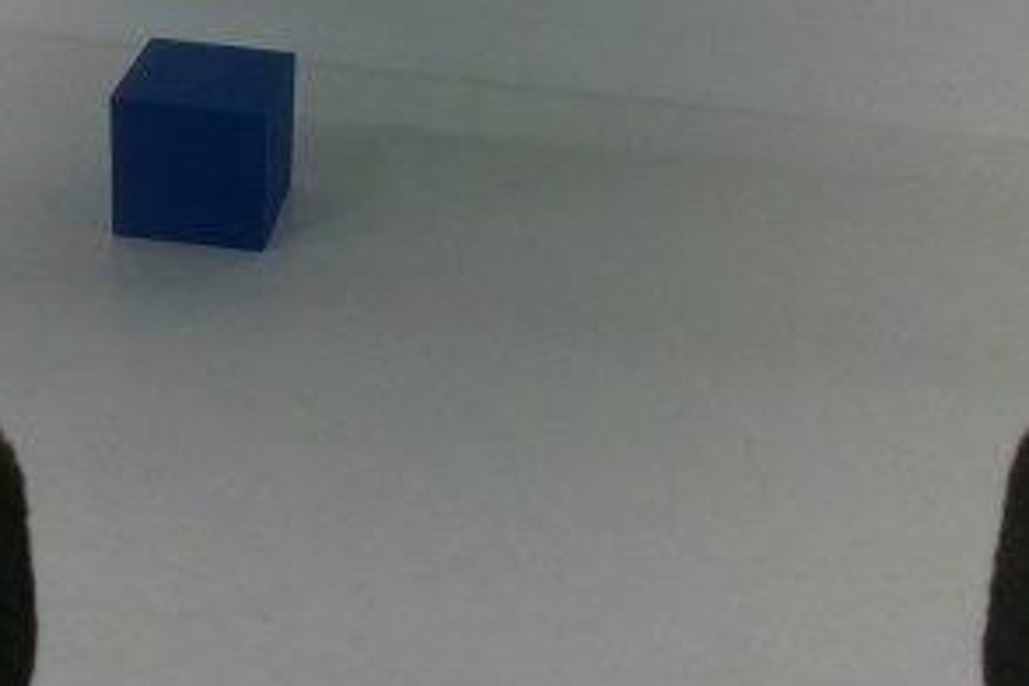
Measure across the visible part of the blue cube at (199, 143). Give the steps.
True size ≈ 6.7 cm
Edges: (189, 243), (209, 48)
Size in pixels = sqrt((209 - 189)^2 + (243 - 48)^2) = 196 px
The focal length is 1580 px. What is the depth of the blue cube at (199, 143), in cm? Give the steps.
Distance = focal length * true size / size in pixels = 1580 * 6.7 / 196 = 54.0 cm
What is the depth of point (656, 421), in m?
0.449
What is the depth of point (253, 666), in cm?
35.1
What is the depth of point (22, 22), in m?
0.676
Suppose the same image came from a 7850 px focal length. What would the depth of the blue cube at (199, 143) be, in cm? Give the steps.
Distance = focal length * true size / size in pixels = 7850 * 6.7 / 196 = 268.3 cm
